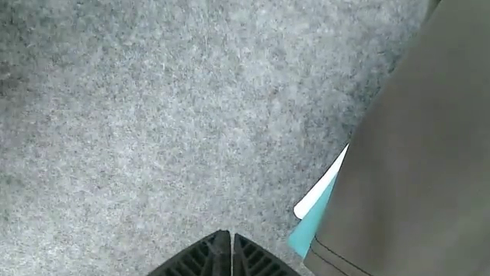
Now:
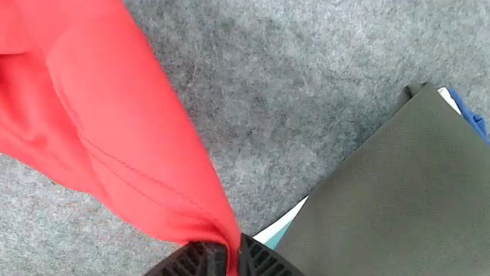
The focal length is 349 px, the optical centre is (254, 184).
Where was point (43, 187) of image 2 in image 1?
[91, 193]
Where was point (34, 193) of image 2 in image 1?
[84, 201]
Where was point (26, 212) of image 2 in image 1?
[82, 221]
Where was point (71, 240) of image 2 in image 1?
[128, 240]
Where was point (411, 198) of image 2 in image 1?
[468, 107]
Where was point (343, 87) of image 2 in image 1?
[364, 16]
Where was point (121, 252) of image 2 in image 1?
[177, 241]
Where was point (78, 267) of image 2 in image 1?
[140, 265]
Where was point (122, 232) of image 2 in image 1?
[173, 221]
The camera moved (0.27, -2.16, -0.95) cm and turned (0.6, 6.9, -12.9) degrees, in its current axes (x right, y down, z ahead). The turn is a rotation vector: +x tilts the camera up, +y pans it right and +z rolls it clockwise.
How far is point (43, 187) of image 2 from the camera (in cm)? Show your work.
Match in image 1: (91, 193)
Lens distortion: small
Corrected for the turn = (91, 193) rotated by (-0.6, -6.9, 12.9) degrees = (39, 153)
Disparity in y = 153 - 187 = -34 px
Pixels from centre = 153 - 184 = -31 px
Depth = (focal length × move down - pixels from centre × move ahead) / disparity = (349 × (-2.16) - (-31) × (-0.95)) / (-34) = (-753.84 - 29.45) / (-34) = -783.29 / (-34) = 23.0 cm
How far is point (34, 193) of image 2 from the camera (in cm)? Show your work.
Match in image 1: (84, 201)
Lens distortion: small
Corrected for the turn = (84, 201) rotated by (-0.6, -6.9, 12.9) degrees = (29, 160)
Disparity in y = 160 - 193 = -33 px
Pixels from centre = 160 - 184 = -24 px
Depth = (focal length × move down - pixels from centre × move ahead) / disparity = (349 × (-2.16) - (-24) × (-0.95)) / (-33) = (-753.84 - 22.8) / (-33) = -776.64 / (-33) = 23.5 cm
